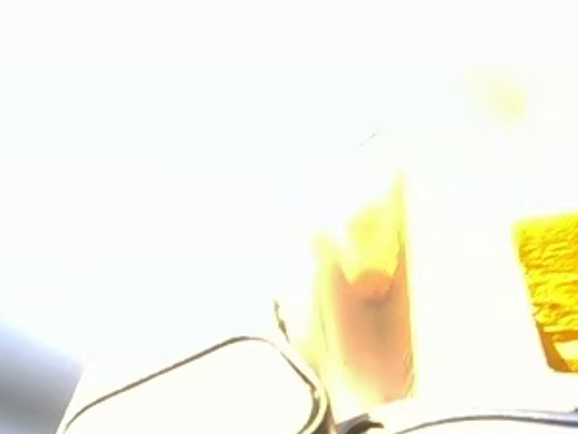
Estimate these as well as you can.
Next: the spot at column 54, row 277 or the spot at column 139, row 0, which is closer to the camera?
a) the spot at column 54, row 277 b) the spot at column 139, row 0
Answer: b
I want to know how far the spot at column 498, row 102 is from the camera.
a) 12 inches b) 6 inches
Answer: b
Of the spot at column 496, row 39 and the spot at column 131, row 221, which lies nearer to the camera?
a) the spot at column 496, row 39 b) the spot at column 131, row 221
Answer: a
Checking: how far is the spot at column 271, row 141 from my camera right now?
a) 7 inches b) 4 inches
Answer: a
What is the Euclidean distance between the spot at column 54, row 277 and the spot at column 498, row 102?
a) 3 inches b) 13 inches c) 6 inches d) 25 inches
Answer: c
